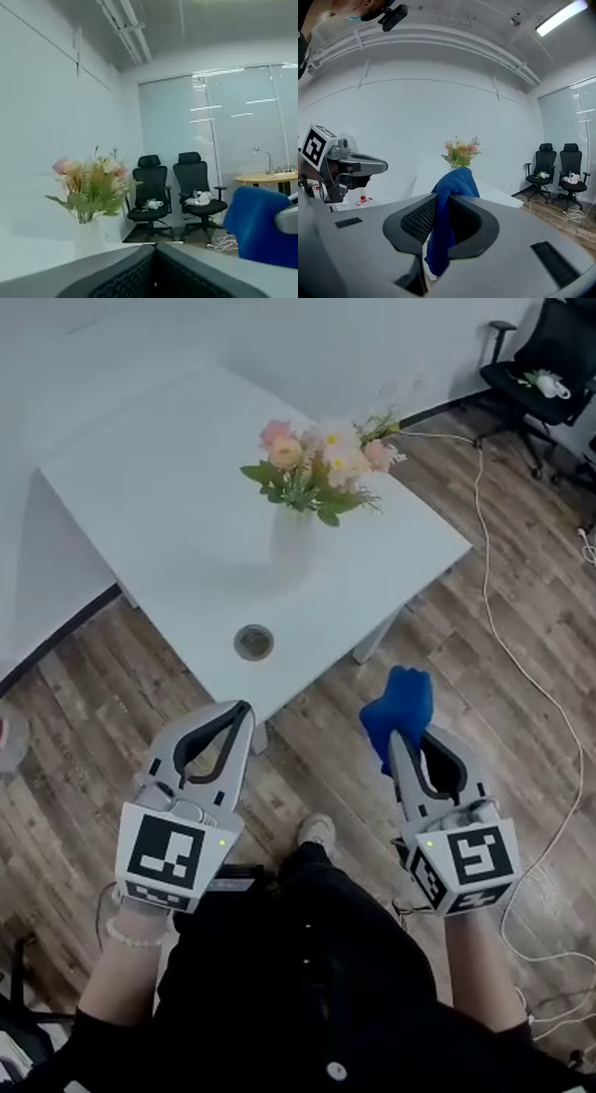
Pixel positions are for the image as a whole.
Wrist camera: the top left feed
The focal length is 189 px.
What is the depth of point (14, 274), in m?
0.50
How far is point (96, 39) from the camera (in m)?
2.23
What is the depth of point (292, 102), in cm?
249.2
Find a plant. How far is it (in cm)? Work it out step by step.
Location: (91, 190)
Opposite edges: (85, 161), (96, 215)
Size in pixels = sqrt((96 - 85)^2 + (215 - 161)^2) = 55 px
Physical size: about 11.7 cm
Distance = focal length * physical size / size in pixels = 189 * 11.7 / 55 = 40.2 cm
